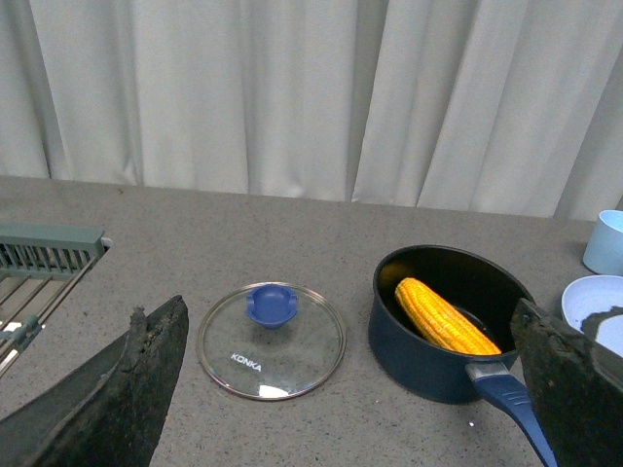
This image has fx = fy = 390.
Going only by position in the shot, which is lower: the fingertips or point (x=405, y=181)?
the fingertips
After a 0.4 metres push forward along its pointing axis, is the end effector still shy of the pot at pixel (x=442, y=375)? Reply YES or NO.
NO
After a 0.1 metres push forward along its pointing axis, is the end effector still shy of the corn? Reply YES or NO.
YES
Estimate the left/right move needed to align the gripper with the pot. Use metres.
0.114 metres right
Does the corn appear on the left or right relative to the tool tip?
right
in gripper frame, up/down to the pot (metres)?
0.225 metres down
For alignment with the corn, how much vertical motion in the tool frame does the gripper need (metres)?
0.207 metres down
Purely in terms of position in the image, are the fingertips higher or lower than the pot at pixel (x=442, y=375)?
higher
